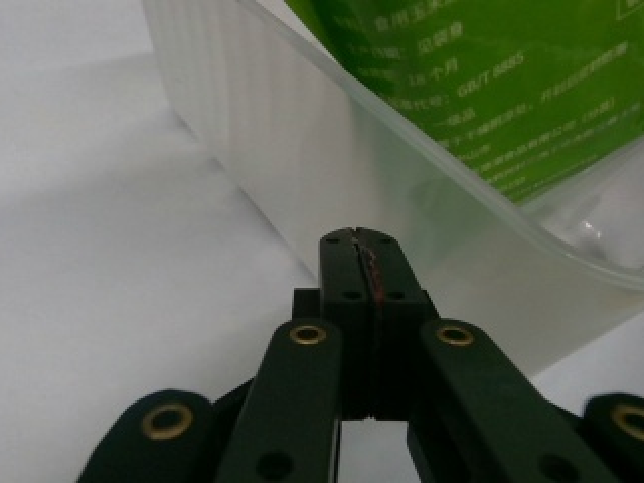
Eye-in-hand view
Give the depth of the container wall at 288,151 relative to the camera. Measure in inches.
5.7 in
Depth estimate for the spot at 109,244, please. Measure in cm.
17.4 cm
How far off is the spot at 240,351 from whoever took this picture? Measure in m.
0.153 m
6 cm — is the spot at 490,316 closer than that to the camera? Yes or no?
no
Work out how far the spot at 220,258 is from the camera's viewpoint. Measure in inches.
7.0 in
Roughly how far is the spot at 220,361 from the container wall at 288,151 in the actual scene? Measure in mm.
75 mm
